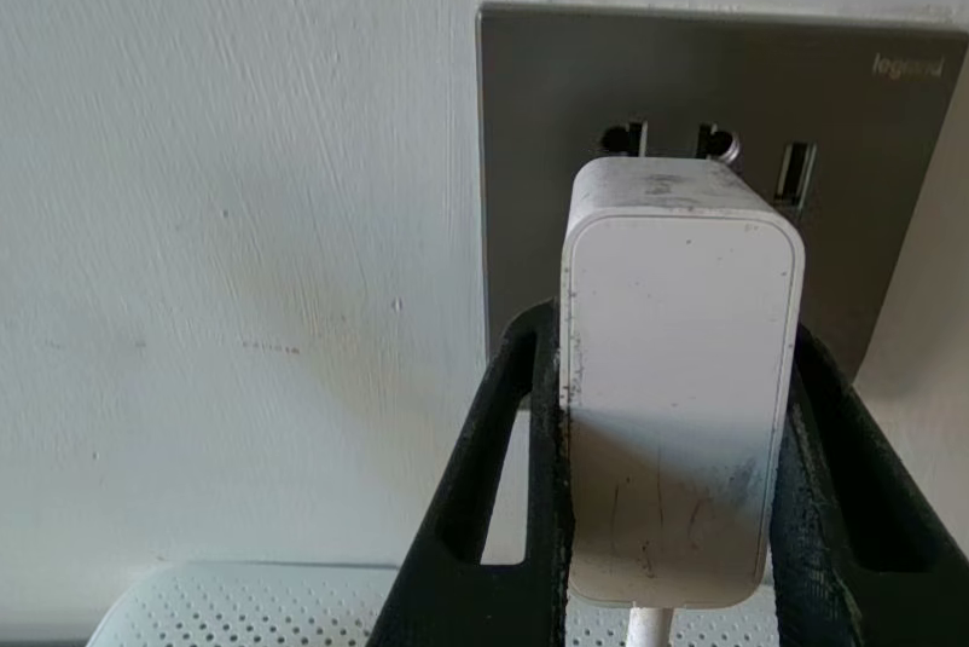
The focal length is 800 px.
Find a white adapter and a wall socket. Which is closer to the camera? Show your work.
White adapter: pixel (683, 255), depth ≈ 8.9 cm
Wall socket: pixel (801, 98), depth ≈ 14.6 cm
Comparison: 8.9 < 14.6
Closer to the camera: white adapter
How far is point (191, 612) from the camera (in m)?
0.220
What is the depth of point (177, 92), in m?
0.148
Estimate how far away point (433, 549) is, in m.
0.081
